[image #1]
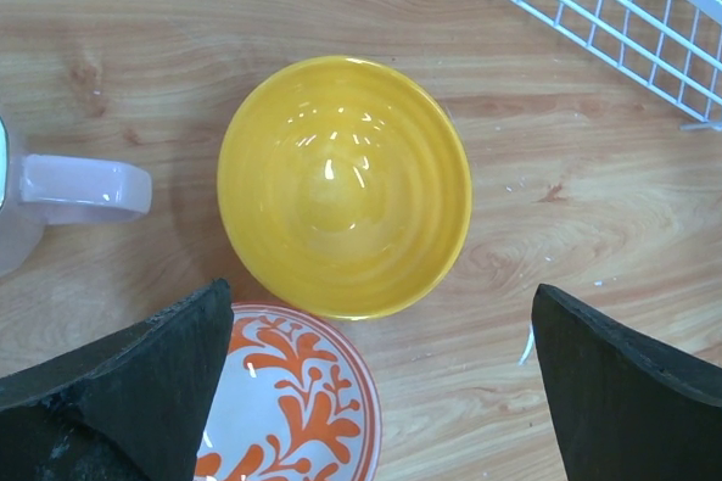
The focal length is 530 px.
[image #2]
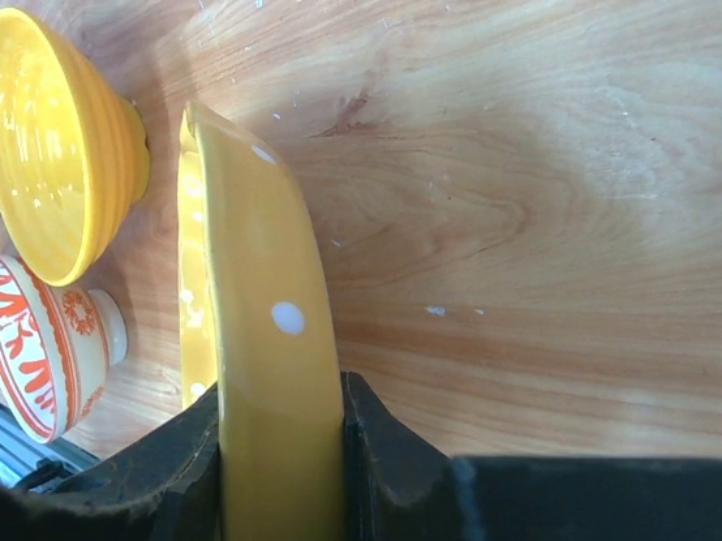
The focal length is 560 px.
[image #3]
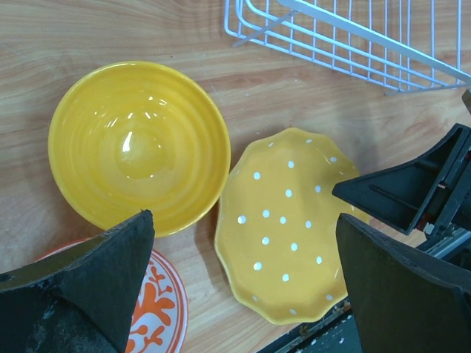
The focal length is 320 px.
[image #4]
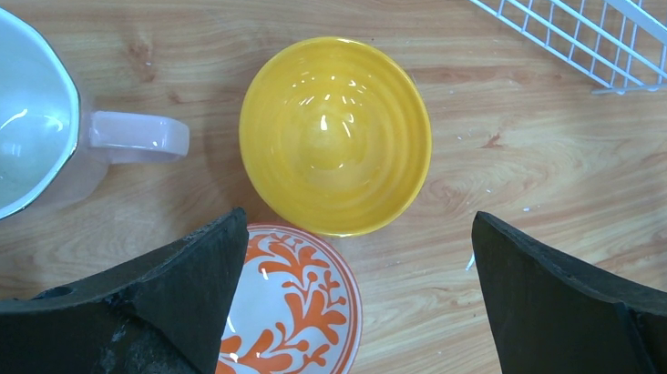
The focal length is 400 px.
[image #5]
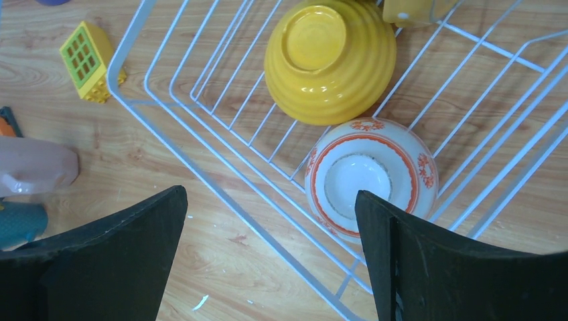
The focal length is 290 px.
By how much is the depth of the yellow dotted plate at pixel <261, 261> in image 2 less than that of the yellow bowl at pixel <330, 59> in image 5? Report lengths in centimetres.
11.8 cm
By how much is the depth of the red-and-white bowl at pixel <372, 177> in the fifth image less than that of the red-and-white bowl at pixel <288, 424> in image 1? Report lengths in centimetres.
6.0 cm
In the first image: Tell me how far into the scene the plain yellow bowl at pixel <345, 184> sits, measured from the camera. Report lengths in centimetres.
about 28.1 cm
